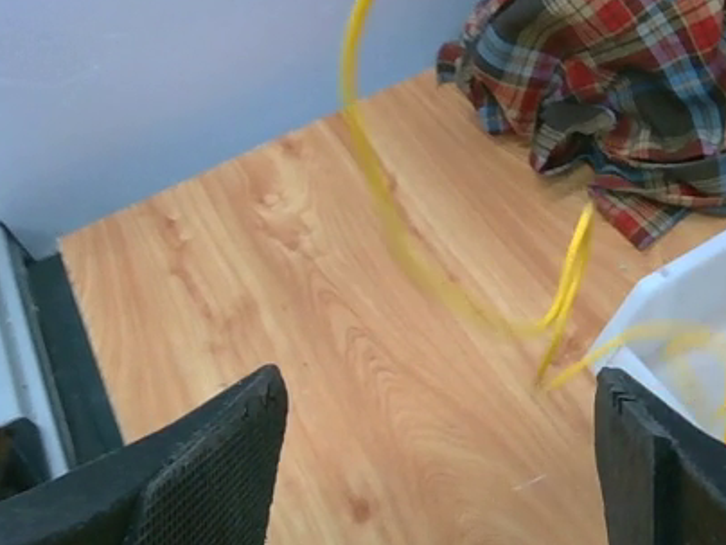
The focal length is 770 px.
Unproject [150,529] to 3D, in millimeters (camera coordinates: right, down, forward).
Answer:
(-23, 28, 88)

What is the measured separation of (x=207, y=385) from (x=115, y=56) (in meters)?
0.276

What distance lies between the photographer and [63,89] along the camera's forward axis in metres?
0.642

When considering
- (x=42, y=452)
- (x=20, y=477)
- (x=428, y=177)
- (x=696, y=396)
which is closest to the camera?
(x=696, y=396)

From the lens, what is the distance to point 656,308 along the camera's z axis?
0.448 m

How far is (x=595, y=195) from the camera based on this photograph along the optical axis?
1.844 ft

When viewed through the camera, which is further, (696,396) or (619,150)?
(619,150)

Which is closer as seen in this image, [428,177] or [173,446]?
[173,446]

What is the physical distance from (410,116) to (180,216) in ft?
0.700

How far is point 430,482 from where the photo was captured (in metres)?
0.473

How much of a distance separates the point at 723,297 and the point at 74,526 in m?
0.487

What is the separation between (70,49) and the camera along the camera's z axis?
2.044 ft

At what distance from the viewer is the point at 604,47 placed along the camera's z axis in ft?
1.751

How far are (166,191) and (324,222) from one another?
0.151 metres

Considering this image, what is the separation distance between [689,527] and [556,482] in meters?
0.394

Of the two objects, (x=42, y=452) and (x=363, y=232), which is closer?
(x=42, y=452)

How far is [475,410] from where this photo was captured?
1.627 ft

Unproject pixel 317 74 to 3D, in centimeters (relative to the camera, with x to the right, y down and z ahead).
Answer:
(-3.9, -18.1, 72.4)

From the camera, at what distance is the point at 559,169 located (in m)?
0.573

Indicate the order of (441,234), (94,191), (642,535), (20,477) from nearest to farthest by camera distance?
(642,535), (20,477), (441,234), (94,191)

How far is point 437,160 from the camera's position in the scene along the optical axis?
643 millimetres

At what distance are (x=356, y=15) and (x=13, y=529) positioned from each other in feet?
2.116

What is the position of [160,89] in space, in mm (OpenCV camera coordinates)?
(-164, -152, 673)
